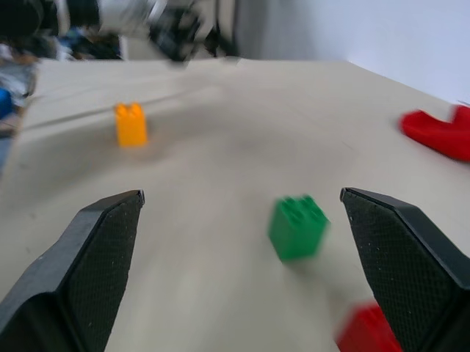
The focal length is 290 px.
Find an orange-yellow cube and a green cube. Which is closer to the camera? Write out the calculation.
Orange-yellow cube: at (131, 128), depth ≈ 30.8 cm
Green cube: at (299, 223), depth ≈ 19.6 cm
Compare the depths: 19.6 < 30.8
Answer: green cube
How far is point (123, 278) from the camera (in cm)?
8.2
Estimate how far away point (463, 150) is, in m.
0.375
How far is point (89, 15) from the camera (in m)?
0.294
